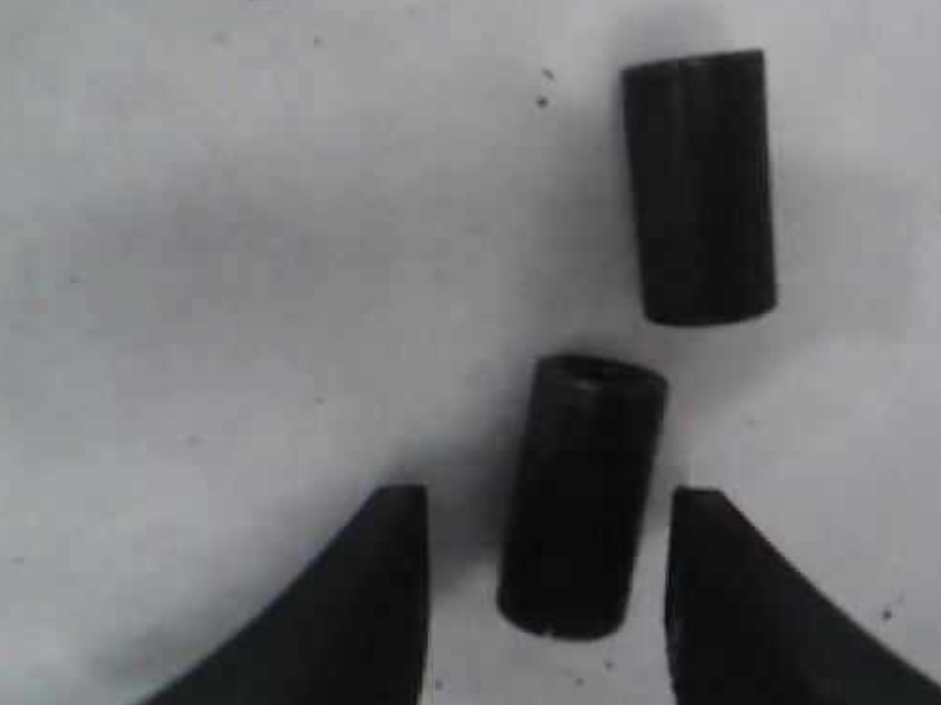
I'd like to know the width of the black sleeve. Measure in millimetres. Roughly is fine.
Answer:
To grasp the black sleeve, the gripper must open about 17 mm.
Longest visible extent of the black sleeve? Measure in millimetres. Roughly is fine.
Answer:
Tip to tip, the black sleeve measures about 37 mm.
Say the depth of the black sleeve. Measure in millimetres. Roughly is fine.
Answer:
The black sleeve has a depth from the camera of 117 mm.
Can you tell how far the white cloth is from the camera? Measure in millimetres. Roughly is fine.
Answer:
The white cloth lies at roughly 110 mm from the camera.
